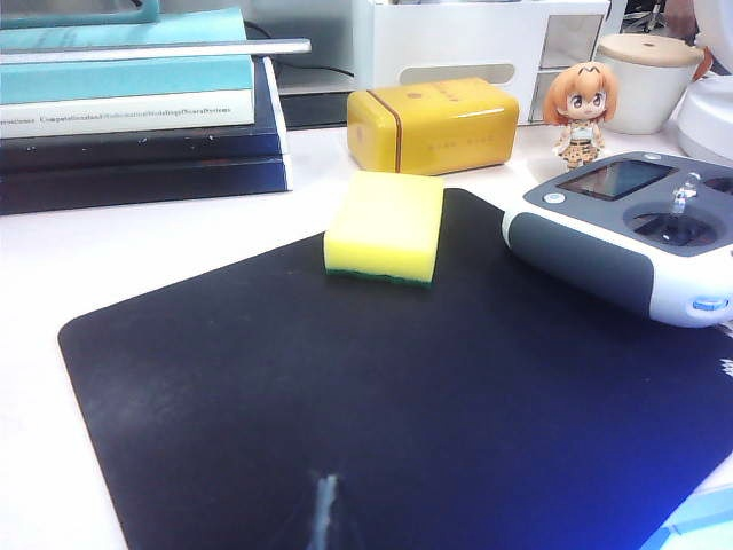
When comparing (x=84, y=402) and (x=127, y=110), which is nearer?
(x=84, y=402)

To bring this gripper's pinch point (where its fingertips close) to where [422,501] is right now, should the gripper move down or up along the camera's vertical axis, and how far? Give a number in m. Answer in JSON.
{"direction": "down", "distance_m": 0.058}

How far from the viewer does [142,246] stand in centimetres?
37.7

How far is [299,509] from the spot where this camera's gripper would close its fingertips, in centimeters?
13.8

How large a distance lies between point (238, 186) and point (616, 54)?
392 millimetres

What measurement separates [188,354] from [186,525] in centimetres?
9.8

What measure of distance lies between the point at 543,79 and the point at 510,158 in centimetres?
11.2

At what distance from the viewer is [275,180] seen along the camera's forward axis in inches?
17.30

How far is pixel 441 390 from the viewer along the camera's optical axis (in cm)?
26.9

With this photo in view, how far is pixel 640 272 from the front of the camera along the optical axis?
28.5cm

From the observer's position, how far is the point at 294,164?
489 millimetres

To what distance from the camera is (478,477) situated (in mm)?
231

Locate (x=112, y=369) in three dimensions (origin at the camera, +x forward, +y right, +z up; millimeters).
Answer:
(279, -140, -50)

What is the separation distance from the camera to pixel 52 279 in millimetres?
345

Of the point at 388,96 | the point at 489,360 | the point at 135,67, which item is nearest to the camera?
the point at 489,360

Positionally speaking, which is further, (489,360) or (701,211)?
(701,211)

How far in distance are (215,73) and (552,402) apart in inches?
14.02

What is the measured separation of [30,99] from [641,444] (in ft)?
1.55

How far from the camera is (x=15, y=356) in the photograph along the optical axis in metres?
0.29

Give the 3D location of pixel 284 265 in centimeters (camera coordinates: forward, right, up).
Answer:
(35.5, -6.3, 0.8)

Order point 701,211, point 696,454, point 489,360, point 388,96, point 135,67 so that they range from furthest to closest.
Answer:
point 388,96
point 135,67
point 701,211
point 489,360
point 696,454

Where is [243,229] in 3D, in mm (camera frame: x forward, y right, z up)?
(396, -101, 36)

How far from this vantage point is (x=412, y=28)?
485 millimetres

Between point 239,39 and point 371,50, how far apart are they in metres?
0.12

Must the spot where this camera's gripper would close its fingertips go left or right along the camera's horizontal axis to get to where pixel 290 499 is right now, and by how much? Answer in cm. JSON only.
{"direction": "left", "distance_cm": 2.7}

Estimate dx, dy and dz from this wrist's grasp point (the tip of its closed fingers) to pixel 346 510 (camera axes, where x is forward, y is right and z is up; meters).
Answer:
(0.122, -0.003, -0.059)
